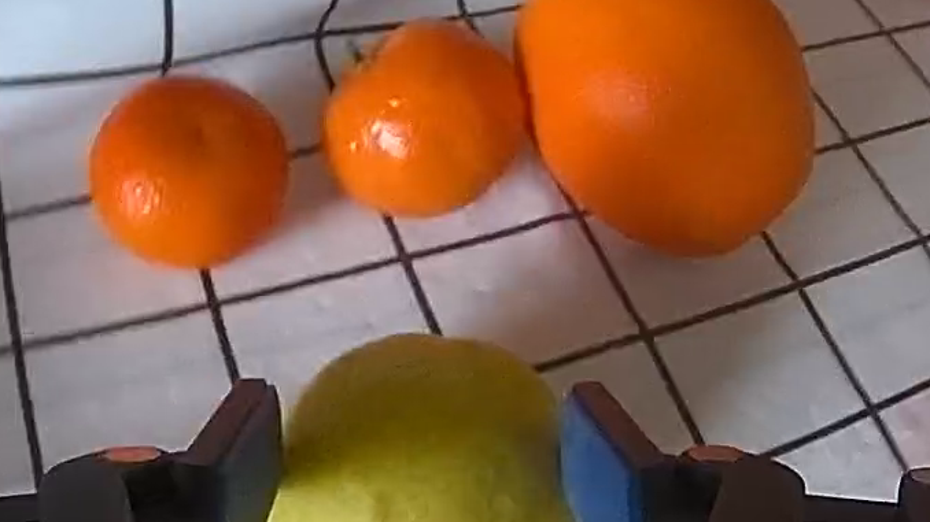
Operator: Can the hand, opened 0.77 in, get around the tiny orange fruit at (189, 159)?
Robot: No.
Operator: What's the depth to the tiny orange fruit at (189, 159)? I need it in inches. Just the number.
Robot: 8.7
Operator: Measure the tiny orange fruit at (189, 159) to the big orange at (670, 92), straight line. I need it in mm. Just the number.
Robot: 105
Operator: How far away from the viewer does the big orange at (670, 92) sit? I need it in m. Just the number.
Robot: 0.216
